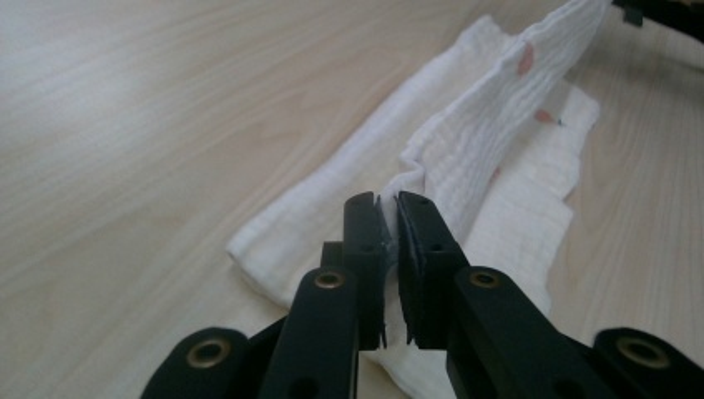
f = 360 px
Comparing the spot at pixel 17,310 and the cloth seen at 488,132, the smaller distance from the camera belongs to the spot at pixel 17,310.
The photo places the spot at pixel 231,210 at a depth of 17.6 centimetres.
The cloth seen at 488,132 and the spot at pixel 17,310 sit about 23.8 centimetres from each other.
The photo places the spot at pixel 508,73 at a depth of 22.7 centimetres.
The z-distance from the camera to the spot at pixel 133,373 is 13.0 centimetres.
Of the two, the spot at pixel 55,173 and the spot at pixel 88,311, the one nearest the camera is the spot at pixel 88,311.
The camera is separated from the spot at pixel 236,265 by 14.6 centimetres.
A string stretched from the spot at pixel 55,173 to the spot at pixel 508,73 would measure 25.6 centimetres.
